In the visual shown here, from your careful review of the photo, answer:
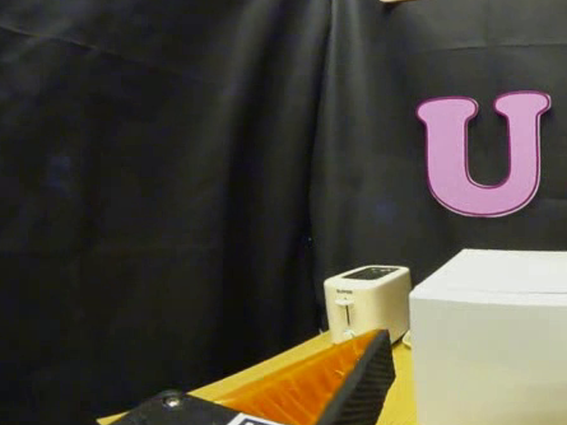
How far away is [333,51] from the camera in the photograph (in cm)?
102.9

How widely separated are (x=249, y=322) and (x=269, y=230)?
0.242 m

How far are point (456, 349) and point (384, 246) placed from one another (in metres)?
0.622

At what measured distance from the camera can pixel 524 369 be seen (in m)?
0.320

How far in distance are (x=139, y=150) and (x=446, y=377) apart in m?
0.630

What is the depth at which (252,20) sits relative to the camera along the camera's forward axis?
2.876 ft

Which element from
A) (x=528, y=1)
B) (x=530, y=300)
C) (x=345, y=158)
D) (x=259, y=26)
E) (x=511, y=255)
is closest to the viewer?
(x=530, y=300)

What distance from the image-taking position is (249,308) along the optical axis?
0.910 m

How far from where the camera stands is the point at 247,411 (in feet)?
0.334

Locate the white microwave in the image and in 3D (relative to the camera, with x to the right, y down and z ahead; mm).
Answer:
(566, 337), at (238, 144, 292)

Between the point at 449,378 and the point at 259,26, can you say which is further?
the point at 259,26

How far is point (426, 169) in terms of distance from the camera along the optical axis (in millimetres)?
865

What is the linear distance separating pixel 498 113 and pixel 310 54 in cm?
54.3

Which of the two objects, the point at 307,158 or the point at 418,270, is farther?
the point at 307,158

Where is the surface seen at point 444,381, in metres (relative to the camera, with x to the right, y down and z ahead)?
(0.142, 0.203, 0.370)

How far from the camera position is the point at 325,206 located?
1.040 m

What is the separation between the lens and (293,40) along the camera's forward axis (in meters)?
0.979

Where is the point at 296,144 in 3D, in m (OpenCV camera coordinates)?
(0.029, -0.189, 1.014)
